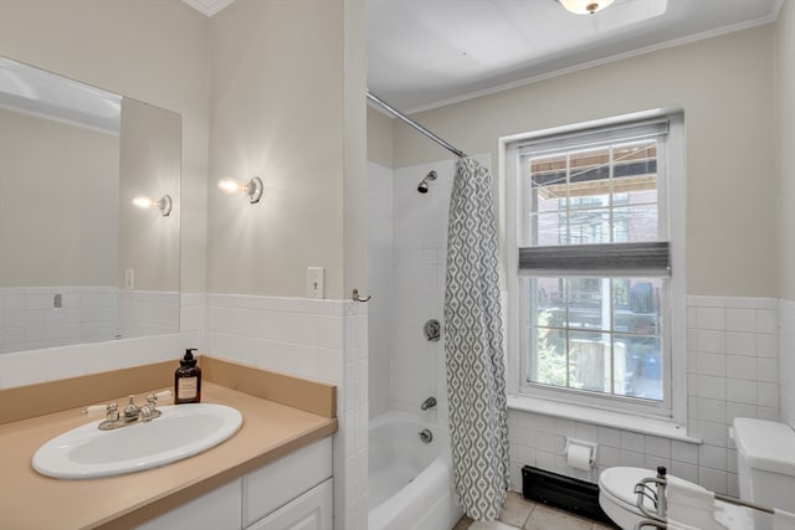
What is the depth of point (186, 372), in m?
1.33
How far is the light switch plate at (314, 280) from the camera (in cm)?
129.0
